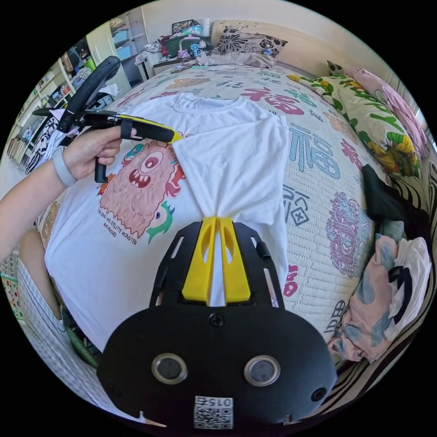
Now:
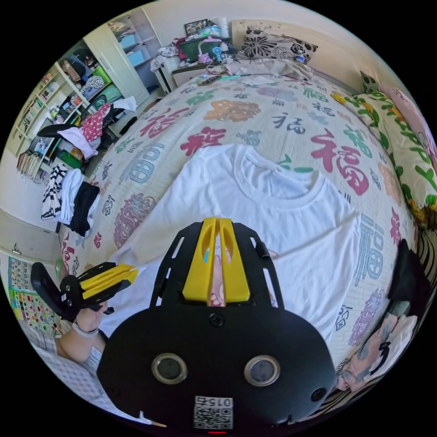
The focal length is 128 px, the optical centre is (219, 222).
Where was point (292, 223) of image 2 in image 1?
[210, 119]
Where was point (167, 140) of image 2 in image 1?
[134, 101]
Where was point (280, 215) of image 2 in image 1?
[201, 116]
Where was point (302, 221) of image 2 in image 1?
[220, 117]
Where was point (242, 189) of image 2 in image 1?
[176, 110]
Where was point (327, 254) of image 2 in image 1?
[247, 136]
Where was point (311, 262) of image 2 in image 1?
[229, 139]
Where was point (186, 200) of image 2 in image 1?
hidden
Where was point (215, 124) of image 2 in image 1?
[172, 90]
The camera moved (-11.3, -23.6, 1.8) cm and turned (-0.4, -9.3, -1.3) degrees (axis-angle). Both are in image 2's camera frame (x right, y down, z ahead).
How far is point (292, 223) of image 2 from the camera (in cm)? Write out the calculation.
In image 1: (210, 119)
Lens distortion: too large to triangulate
Estimated depth ≈ 21.6 cm
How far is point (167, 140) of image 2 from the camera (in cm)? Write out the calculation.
In image 1: (134, 101)
Lens distortion: too large to triangulate
Estimated depth ≈ 33.2 cm
